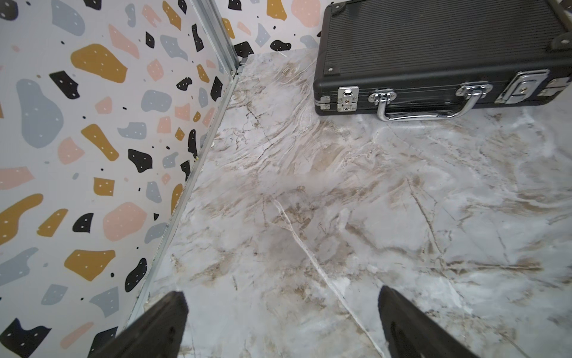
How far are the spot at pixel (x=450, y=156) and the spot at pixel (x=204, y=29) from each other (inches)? about 19.6 inches
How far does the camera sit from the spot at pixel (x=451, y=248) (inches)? about 8.6 inches
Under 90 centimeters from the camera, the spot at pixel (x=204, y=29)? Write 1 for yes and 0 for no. 1
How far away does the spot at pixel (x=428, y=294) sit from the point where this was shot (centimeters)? about 20.7 centimeters
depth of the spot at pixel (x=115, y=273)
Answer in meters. about 0.289 meters
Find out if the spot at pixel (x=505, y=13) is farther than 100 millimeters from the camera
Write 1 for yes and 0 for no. 1
